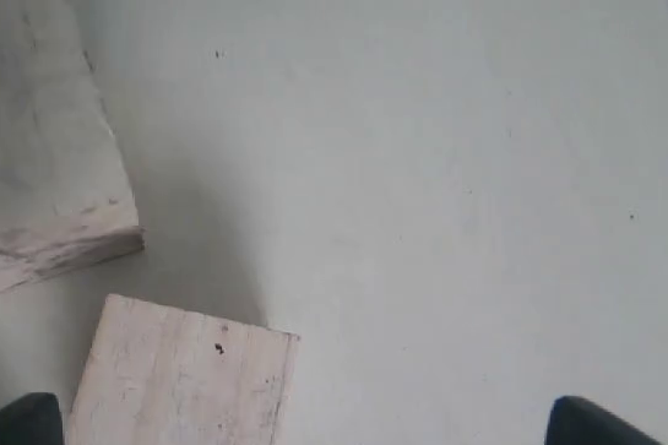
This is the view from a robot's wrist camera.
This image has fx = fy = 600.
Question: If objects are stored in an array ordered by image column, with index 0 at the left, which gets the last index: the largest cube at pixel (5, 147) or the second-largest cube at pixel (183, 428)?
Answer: The second-largest cube

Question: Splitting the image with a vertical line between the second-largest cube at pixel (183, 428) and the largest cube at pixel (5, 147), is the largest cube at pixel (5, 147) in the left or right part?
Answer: Left

